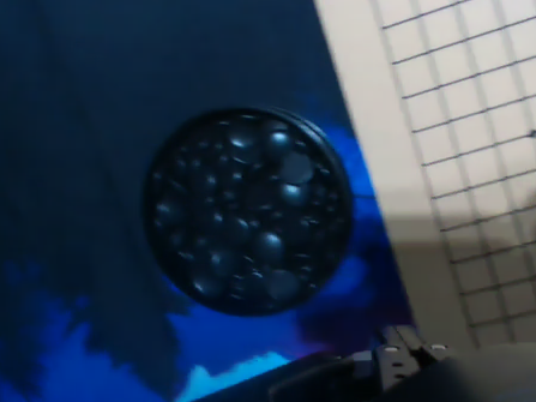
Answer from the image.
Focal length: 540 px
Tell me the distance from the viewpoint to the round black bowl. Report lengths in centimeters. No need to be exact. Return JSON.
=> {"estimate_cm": 33}
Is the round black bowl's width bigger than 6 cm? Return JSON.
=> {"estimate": true}
